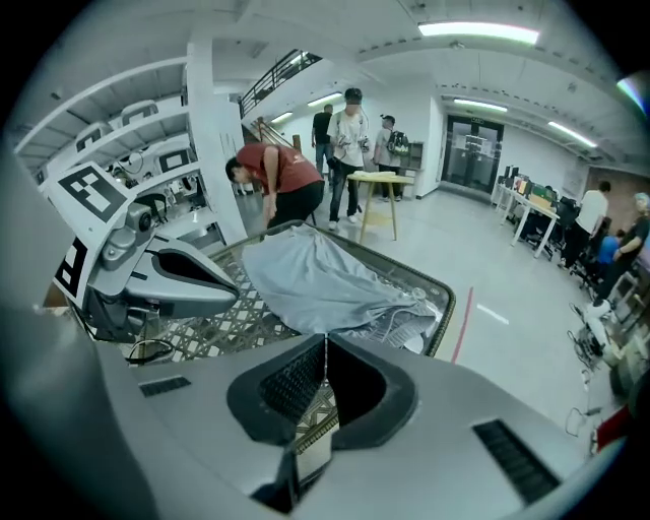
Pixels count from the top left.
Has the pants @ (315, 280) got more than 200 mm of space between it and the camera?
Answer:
Yes
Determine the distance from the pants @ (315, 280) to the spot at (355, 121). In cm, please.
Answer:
197.1 cm
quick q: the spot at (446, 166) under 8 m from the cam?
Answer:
Yes
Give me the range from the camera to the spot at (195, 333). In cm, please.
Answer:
25.1 cm
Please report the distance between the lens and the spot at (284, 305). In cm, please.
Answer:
27.5 cm
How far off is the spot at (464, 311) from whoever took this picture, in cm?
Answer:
87.7 cm
